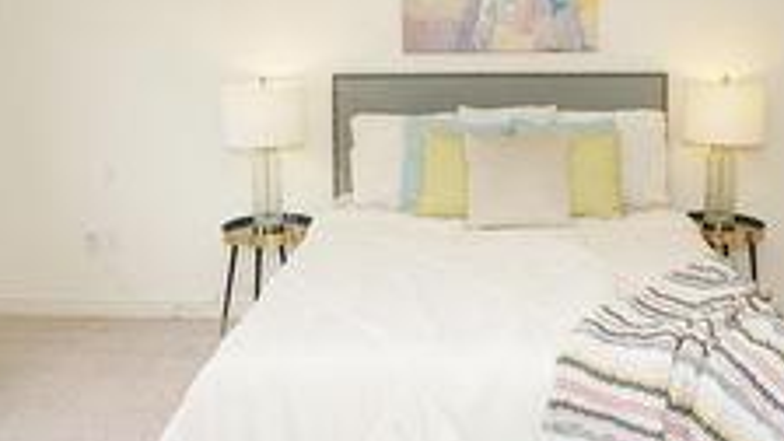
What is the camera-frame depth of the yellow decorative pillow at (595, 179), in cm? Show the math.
Opposite edges: (593, 132), (596, 218)
Physical size across the view: about 36.1 cm
Apparent size = sqrt((596 - 593)^2 + (218 - 132)^2) = 86 px
Focal length: about 780 px
Depth = focal length * physical size / apparent size = 780 * 36.1 / 86 = 327.4 cm
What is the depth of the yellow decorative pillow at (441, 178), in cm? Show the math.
Opposite edges: (448, 129), (438, 218)
Physical size across the view: about 37.3 cm
Apparent size = sqrt((448 - 438)^2 + (218 - 129)^2) = 90 px
Depth = focal length * physical size / apparent size = 780 * 37.3 / 90 = 323.3 cm
